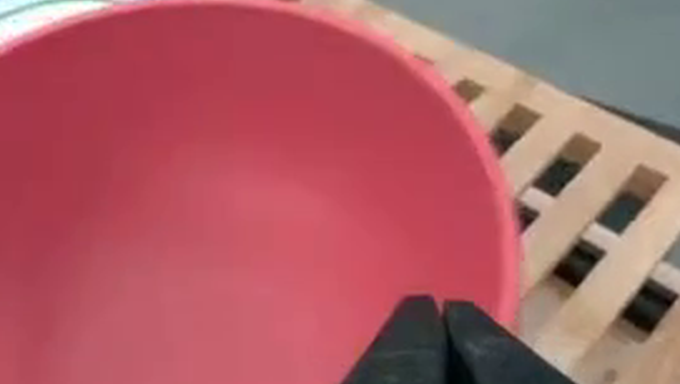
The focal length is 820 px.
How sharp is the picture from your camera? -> The picture is rather soft and blurry.
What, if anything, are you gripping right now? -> Nothing that can be seen
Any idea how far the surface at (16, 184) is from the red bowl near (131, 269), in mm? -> 35 millimeters
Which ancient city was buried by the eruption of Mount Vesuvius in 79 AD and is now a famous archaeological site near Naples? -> The city was Pompeii.
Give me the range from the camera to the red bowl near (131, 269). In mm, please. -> 209 millimeters
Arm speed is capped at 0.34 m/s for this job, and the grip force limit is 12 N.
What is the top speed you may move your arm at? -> The arm speed is capped at 0.34 m/s.
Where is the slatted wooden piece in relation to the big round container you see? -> The slatted wooden piece is beside the round container, on the right side of the view.
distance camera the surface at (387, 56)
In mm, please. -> 184 millimeters
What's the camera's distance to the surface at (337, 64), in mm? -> 194 millimeters
